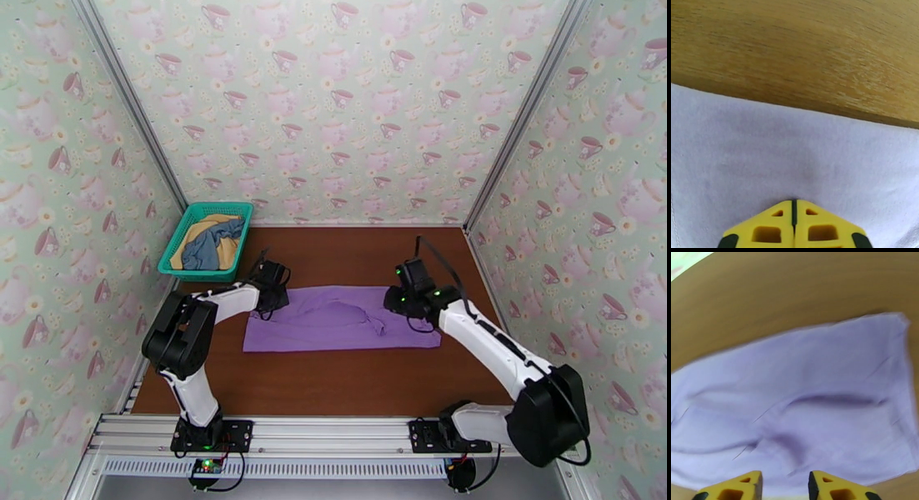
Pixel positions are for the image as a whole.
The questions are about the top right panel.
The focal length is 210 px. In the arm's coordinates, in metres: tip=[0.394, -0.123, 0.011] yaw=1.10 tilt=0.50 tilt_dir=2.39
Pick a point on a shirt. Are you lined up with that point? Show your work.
Shirt: pixel (782, 160)
Spot straight below the gripper: (803, 205)
Offset right in the picture ~ -0.010 m
Offset up in the picture ~ 0.023 m
Picture right, in the arm's axes = (cos(yaw), sin(yaw)) = (cos(1.10), sin(1.10)) = (0.454, 0.891)
Picture up, in the arm's axes = (-sin(yaw), cos(yaw)) = (-0.891, 0.454)
Move = offset right * picture right + offset up * picture up = -0.010 * (0.454, 0.891) + 0.023 * (-0.891, 0.454) = (-0.025, 0.002) m
Target = tip + move = (0.394, -0.123) + (-0.025, 0.002) = (0.369, -0.121) m
Length of the move = sqrt((-0.025)**2 + 0.002**2) = 0.025 m
Lined up (within 0.02 m)? 0.025 >= 0.02, so no
